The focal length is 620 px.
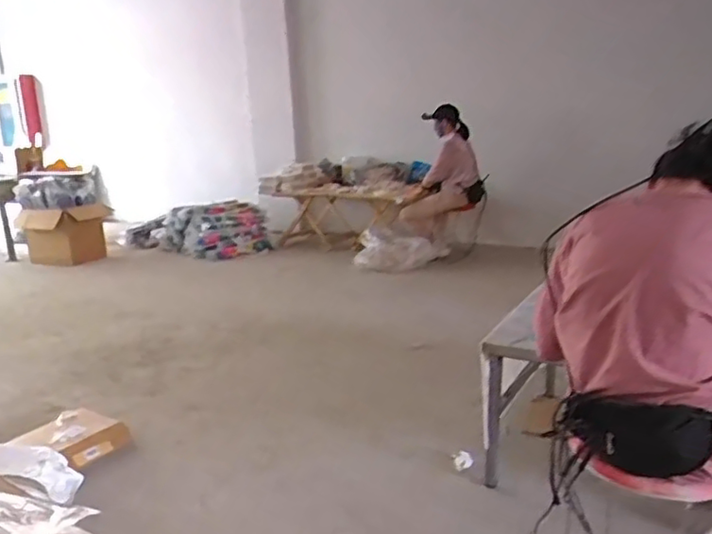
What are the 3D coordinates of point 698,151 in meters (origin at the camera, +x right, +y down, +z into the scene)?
(0.686, -0.232, 1.295)

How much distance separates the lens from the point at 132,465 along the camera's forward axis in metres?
2.155

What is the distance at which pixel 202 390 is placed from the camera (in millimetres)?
2480

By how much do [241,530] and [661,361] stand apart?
1248mm

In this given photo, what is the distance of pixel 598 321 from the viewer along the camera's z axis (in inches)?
45.73

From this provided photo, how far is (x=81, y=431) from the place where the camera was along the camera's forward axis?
6.974 feet

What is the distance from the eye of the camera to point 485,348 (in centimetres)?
173.6

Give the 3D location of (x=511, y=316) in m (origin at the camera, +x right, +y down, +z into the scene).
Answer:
(0.474, 0.153, 1.928)

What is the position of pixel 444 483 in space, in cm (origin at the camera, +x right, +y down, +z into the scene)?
(25.7, 63.6, 181.8)

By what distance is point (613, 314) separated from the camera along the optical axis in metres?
1.108

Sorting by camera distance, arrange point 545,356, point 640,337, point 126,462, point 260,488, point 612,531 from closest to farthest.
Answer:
point 640,337, point 545,356, point 612,531, point 260,488, point 126,462

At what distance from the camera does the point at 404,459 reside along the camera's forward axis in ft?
6.273

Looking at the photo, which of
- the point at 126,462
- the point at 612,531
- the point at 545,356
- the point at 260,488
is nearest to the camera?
the point at 545,356

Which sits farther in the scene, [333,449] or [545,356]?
[333,449]

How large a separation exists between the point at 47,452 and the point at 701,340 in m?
1.750

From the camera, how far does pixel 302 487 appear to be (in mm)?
1843

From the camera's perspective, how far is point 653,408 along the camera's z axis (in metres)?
1.107

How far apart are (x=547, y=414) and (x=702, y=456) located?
1.130 meters

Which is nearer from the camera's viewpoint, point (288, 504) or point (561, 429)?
point (561, 429)

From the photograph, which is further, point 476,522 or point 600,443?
point 476,522

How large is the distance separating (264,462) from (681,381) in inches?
48.27

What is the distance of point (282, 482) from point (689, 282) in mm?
1273

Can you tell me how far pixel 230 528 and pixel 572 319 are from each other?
1185 millimetres
